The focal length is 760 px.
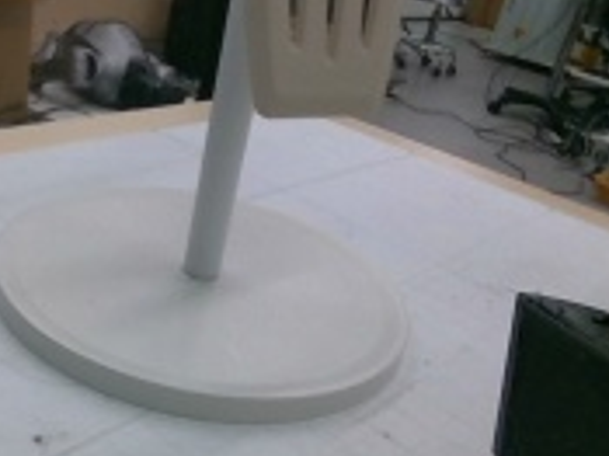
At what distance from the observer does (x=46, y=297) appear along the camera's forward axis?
320 millimetres

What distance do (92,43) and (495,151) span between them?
5.546 feet

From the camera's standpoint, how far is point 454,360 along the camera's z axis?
38.2cm

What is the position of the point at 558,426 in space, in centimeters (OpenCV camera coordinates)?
(3.0, 2.5, 9.8)

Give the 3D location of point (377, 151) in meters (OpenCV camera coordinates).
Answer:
(0.058, -0.063, 0.674)

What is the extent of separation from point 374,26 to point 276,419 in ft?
0.55

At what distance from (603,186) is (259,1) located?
2.86 meters

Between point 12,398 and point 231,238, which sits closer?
point 12,398

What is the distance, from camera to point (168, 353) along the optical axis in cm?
30.6

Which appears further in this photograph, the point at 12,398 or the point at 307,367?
the point at 307,367

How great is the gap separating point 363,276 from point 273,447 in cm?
14.8

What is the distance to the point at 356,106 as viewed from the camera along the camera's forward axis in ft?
1.12

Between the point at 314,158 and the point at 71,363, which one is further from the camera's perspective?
the point at 314,158

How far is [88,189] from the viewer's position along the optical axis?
1.535ft

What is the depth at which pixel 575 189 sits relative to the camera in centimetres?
304.2

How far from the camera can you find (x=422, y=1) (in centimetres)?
462.9

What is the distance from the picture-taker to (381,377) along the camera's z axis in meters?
0.34
